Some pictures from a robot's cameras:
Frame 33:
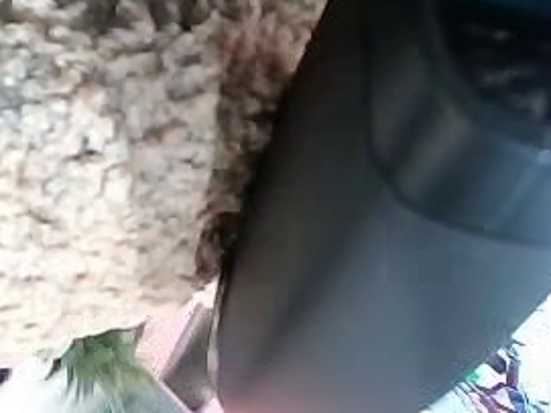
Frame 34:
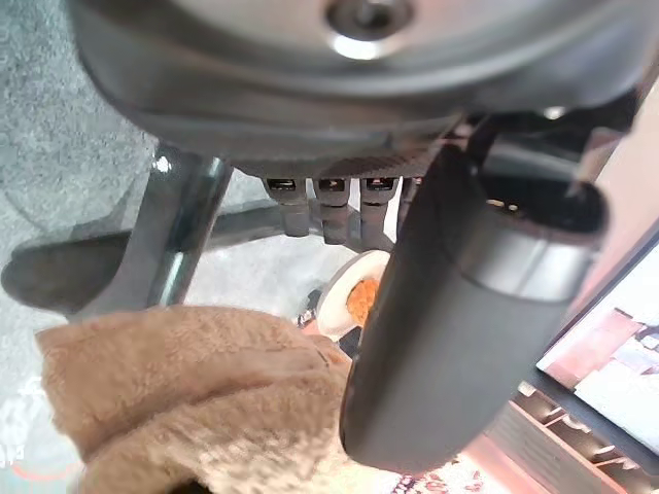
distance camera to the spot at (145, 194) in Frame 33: 0.073 metres.
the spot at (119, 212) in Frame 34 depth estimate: 0.598 metres.
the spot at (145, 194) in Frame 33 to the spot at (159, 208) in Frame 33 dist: 0.003 metres.
